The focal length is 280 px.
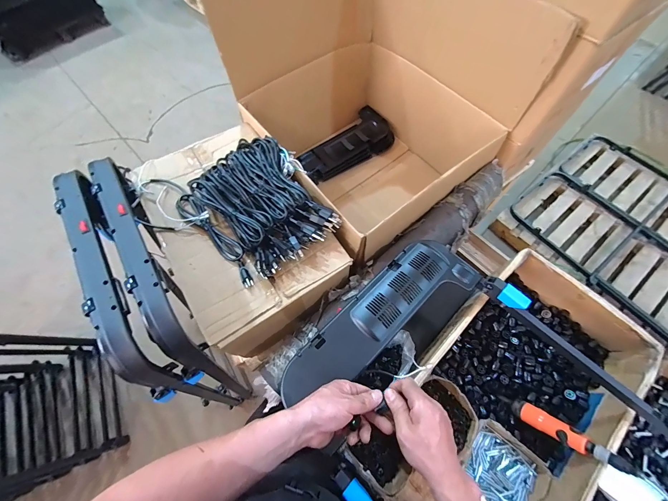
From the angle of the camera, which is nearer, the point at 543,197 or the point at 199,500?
the point at 199,500

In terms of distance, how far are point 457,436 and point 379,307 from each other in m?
0.362

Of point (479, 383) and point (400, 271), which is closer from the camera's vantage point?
point (400, 271)

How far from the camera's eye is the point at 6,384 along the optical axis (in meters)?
1.289

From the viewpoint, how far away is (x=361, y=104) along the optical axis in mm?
1104

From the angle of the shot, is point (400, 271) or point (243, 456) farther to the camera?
point (400, 271)

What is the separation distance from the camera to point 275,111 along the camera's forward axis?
3.051ft

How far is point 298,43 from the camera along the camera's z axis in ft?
2.742

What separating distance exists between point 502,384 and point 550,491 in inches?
7.93

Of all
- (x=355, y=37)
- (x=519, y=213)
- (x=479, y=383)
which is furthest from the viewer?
(x=519, y=213)

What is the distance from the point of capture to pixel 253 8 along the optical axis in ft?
2.296

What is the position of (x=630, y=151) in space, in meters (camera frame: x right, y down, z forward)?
(1.964, -0.655, 1.861)

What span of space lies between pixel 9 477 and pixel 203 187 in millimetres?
1385

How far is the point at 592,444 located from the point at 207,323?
0.784 metres

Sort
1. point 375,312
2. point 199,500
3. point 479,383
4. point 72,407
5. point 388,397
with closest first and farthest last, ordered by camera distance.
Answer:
point 199,500 → point 388,397 → point 375,312 → point 479,383 → point 72,407

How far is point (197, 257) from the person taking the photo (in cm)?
64.9

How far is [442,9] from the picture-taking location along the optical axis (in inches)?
27.83

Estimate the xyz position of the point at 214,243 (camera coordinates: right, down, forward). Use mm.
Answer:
(-278, -17, 656)

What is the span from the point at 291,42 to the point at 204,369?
904 millimetres

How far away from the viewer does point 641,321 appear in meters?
1.385

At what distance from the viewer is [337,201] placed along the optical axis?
97.7 cm

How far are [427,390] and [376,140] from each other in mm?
829

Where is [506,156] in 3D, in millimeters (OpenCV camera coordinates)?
(509, -276, 830)
